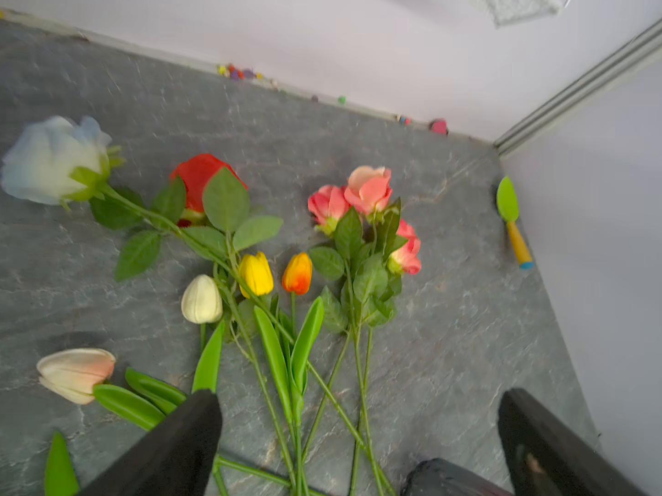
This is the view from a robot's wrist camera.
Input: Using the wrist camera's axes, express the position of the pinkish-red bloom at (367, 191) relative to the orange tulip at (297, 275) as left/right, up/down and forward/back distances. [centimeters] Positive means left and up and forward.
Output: [-8.3, +9.7, +5.4]
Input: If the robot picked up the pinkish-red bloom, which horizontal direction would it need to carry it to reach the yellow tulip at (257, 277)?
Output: left
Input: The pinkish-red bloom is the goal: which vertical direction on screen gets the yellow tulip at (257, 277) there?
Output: up
